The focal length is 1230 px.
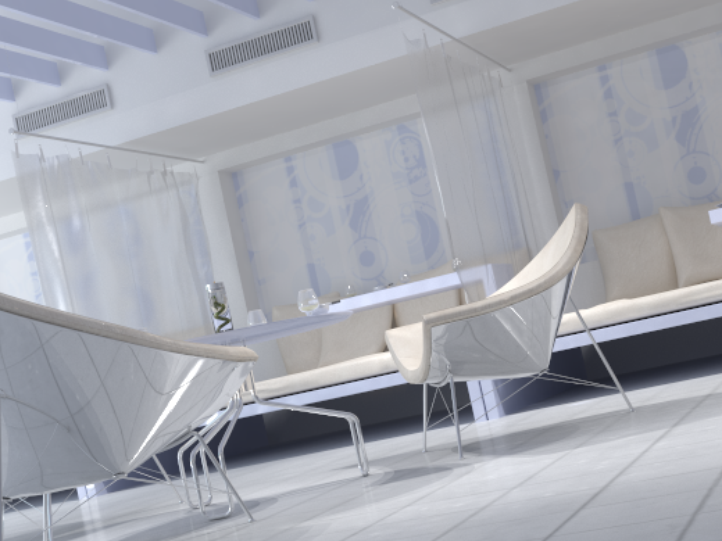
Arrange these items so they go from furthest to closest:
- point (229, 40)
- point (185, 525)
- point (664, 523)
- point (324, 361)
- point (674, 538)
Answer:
point (324, 361), point (229, 40), point (185, 525), point (664, 523), point (674, 538)

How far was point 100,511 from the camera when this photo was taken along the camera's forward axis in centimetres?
517

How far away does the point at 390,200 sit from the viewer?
8.14 m

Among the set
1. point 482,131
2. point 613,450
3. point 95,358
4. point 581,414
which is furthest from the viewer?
point 482,131

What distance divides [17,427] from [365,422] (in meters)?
5.11

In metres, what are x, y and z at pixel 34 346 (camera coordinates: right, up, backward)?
(-0.76, -0.18, -2.88)

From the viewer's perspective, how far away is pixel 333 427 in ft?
26.5

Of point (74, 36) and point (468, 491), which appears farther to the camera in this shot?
point (74, 36)

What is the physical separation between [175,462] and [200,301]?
119 centimetres

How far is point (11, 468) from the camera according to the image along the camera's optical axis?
121 inches

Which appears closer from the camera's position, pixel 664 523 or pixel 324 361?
pixel 664 523

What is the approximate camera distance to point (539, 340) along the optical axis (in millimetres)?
3964

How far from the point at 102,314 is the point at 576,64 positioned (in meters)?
3.18

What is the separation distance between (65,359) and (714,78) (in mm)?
5444

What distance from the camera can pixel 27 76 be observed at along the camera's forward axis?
736 centimetres

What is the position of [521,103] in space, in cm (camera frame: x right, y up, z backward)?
(99, 103, -760)

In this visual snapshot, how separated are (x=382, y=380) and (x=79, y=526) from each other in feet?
5.66

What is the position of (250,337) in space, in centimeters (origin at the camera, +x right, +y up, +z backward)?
(-35, -21, -389)

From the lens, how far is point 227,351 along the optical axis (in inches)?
124

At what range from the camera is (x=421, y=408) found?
7851mm

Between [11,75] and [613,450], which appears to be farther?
[11,75]

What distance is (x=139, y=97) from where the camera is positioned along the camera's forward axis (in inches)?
294

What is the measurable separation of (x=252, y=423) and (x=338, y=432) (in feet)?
2.02
